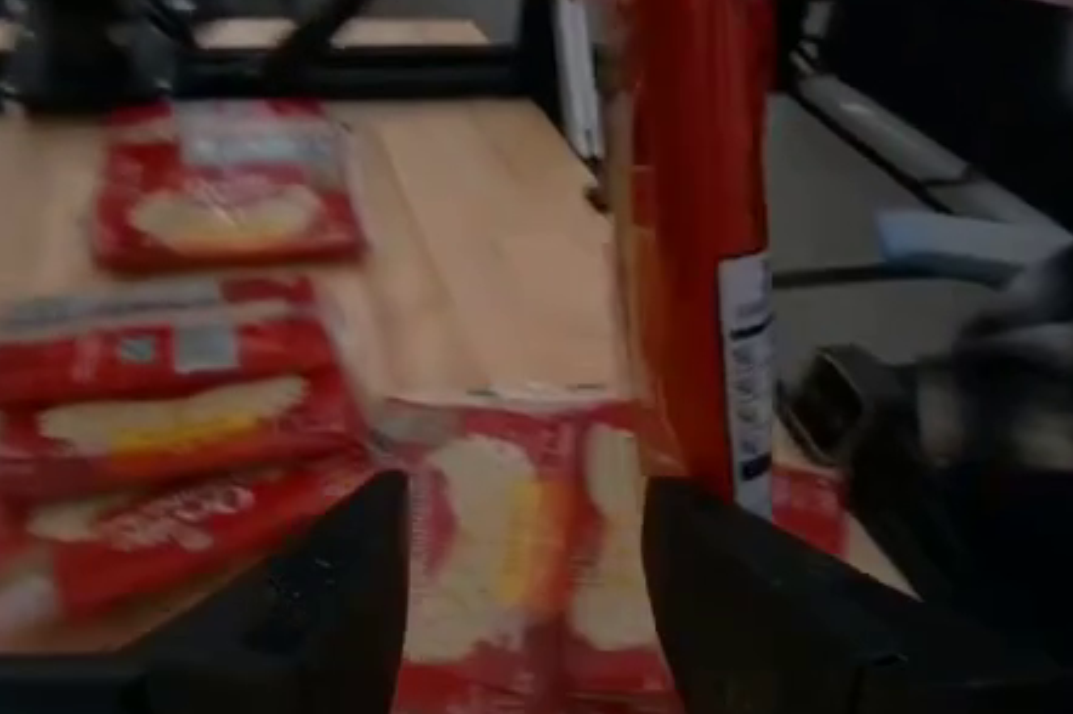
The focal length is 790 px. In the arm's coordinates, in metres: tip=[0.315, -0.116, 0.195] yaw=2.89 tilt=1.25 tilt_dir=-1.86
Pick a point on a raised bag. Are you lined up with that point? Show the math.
Raised bag: pixel (693, 222)
Where the gripper would land if it went straight down: below the image
Gap right in the image ~ 0.013 m
Gap up in the image ~ 0.013 m
Image right, in the arm's axes = (cos(yaw), sin(yaw)) = (cos(2.89), sin(2.89)) = (-0.969, 0.249)
Image up, in the arm's axes = (-sin(yaw), cos(yaw)) = (-0.249, -0.969)
Move = gap right * image right + gap up * image up = 0.013 * (-0.969, 0.249) + 0.013 * (-0.249, -0.969) = (-0.016, -0.009) m
Target = tip + move = (0.315, -0.116) + (-0.016, -0.009) = (0.299, -0.125) m
Distance to move = sqrt((-0.016)**2 + (-0.009)**2) = 0.018 m
Lined up (within 0.02 m)? 0.018 < 0.02, so yes
